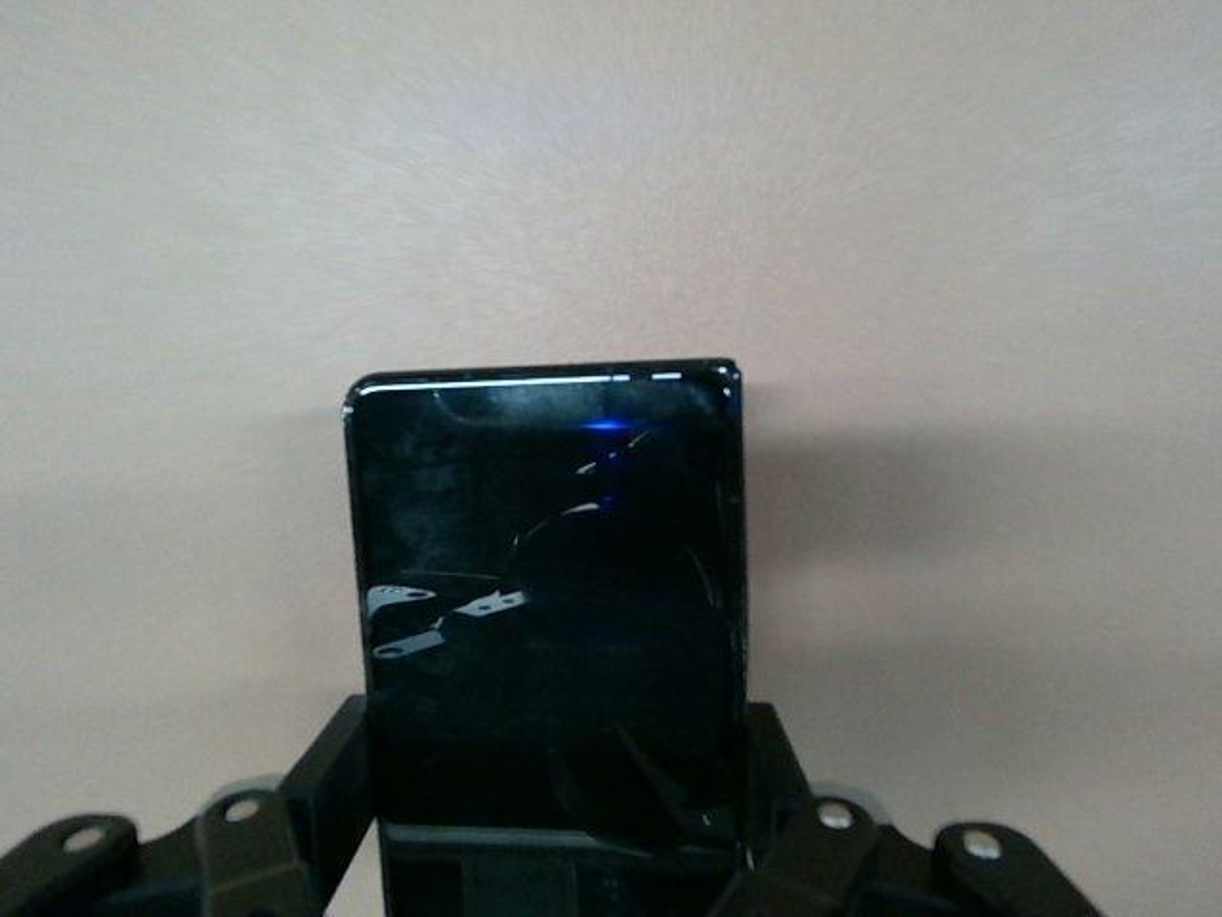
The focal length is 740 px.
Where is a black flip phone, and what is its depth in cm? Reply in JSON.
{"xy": [548, 511], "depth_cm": 14.0}
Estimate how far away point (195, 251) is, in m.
0.172
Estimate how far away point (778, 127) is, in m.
0.168
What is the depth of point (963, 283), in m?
0.174
